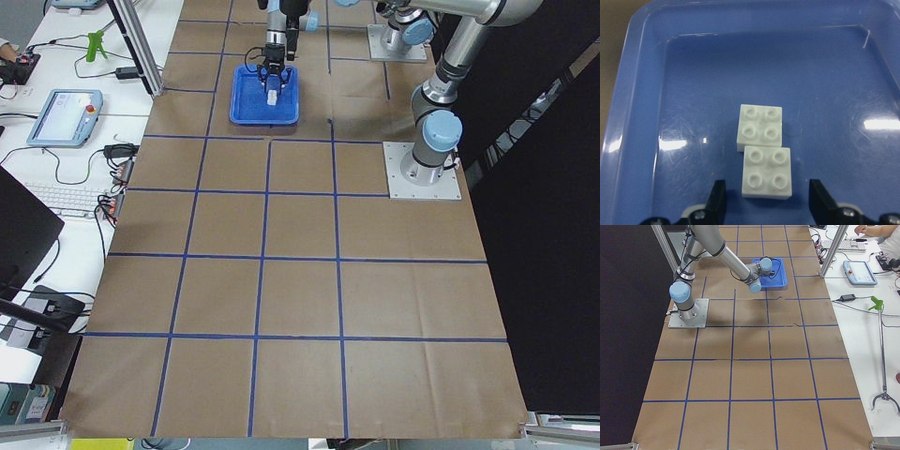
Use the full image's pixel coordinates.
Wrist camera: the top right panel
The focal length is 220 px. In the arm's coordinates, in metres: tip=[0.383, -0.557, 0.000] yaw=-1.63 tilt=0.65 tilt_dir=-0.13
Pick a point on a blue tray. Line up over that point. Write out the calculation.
Blue tray: pixel (627, 93)
Going straight down, the gripper lands at: (767, 191)
Gap right in the picture ≈ -0.103 m
Gap up in the picture ≈ 0.063 m
Picture right, in the arm's axes = (cos(yaw), sin(yaw)) = (cos(-1.63), sin(-1.63)) = (-0.059, -0.998)
Picture up, in the arm's axes = (-sin(yaw), cos(yaw)) = (0.998, -0.059)
Move = gap right × picture right + gap up × picture up = -0.103 × (-0.059, -0.998) + 0.063 × (0.998, -0.059) = (0.069, 0.099) m
Goal = tip + move = (0.383, -0.557) + (0.069, 0.099) = (0.452, -0.458) m
Distance to move = √(0.069² + 0.099²) = 0.121 m
Lined up before moving (within 0.02 m)? 0.121 ≥ 0.02, so no
